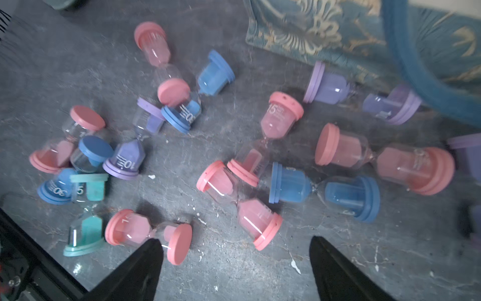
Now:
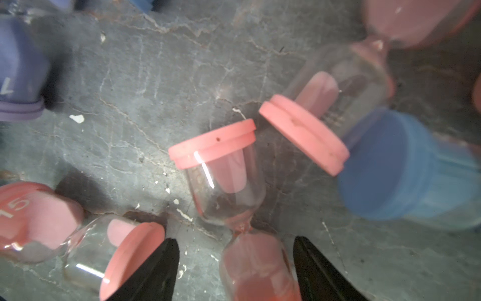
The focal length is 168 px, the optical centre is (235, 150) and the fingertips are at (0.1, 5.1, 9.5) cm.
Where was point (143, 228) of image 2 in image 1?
[182, 226]
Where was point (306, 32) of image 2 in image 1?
[249, 134]
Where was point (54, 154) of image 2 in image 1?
[138, 195]
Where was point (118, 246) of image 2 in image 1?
[172, 233]
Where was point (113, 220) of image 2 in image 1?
[167, 225]
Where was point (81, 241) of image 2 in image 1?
[155, 233]
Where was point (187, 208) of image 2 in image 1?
[203, 217]
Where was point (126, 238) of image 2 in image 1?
[175, 230]
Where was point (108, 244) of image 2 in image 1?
[167, 233]
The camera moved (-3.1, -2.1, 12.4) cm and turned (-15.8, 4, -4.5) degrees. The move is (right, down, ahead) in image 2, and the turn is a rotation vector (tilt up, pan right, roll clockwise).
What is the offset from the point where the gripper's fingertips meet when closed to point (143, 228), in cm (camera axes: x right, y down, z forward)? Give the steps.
In image 1: (182, 226)
Lens distortion: small, but non-square pixels can throw off triangulation
Depth ~ 10.0 cm
Right of the camera ~ -5.5 cm
Down from the camera ~ 4.4 cm
Offset = (right, down, depth) - fingertips = (-5.5, 4.4, 10.0) - (0.1, 5.1, 9.5) = (-5.6, -0.7, 0.5) cm
Between the fingers? no
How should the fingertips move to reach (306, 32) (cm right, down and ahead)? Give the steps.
In image 1: (249, 134)
Lens distortion: small
With the camera's turn undone = (249, 134) rotated by (15.8, -4, 4.5) degrees = (241, 86)
Shift in x = 241 - 306 = -65 px
Pixels from centre = 241 - 235 = 6 px
Depth = (focal length * move right - pixels from centre * move ahead) / shift = (168 * (-3.1) - 6 * 12.4) / (-65) = (-520.8 - 74.4) / (-65) = -595.2 / (-65) = 9.2 cm
Right of the camera ~ 3.8 cm
Down from the camera ~ -5.9 cm
Offset = (right, down, depth) - fingertips = (3.8, -5.9, 9.2) - (0.1, 5.1, 9.5) = (3.7, -11.0, -0.3) cm
Between the fingers? no
